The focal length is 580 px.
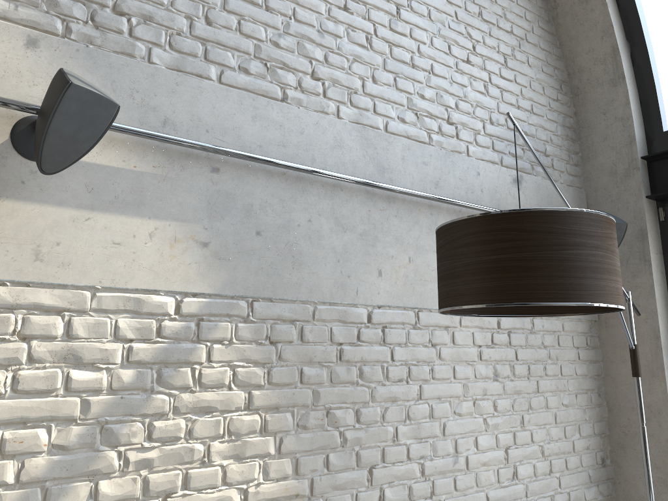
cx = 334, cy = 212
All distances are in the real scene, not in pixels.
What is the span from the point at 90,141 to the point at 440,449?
6.08 ft

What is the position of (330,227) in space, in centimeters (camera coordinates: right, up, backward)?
(-1, -6, -233)

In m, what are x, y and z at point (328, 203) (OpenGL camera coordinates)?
(-0.02, 0.04, -2.35)

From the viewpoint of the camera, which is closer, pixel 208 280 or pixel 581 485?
pixel 208 280

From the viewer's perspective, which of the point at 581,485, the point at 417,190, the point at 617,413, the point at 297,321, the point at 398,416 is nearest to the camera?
the point at 297,321

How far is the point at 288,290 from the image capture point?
2.16 m

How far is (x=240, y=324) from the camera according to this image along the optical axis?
2023 millimetres

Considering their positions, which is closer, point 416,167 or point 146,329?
point 146,329

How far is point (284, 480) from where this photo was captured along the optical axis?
201 cm

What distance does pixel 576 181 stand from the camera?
11.5 feet

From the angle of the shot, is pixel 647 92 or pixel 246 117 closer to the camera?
pixel 246 117

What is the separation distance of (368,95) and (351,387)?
4.17 feet

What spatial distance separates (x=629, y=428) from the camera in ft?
10.3

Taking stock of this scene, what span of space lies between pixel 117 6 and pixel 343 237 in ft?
3.90

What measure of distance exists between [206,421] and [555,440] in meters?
1.91

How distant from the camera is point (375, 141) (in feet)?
8.43

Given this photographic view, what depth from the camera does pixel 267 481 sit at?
77.7 inches

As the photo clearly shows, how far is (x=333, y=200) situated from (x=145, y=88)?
842 millimetres

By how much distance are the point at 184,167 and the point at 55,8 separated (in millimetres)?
639

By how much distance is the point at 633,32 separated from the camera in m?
3.46

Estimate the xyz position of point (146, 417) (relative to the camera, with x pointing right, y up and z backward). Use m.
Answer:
(-0.58, -0.63, -1.78)

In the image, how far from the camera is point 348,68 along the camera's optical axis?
2.57 m

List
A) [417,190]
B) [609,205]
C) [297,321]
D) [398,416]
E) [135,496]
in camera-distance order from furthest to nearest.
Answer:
[609,205]
[417,190]
[398,416]
[297,321]
[135,496]
